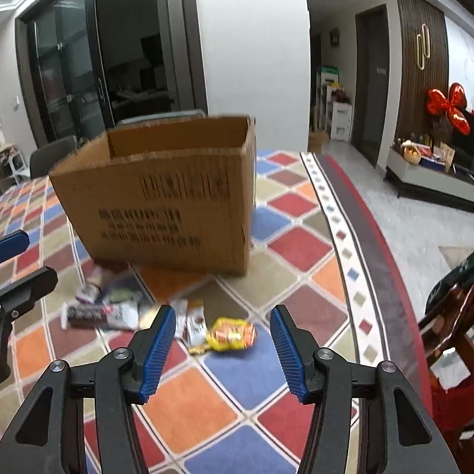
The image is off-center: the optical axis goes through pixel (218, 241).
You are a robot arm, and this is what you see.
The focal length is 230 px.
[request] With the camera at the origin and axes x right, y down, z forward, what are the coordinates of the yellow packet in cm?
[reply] (0.8, 7.8, 19.8)
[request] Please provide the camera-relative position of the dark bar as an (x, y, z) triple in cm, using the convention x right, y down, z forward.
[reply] (-16.3, 7.6, 22.1)
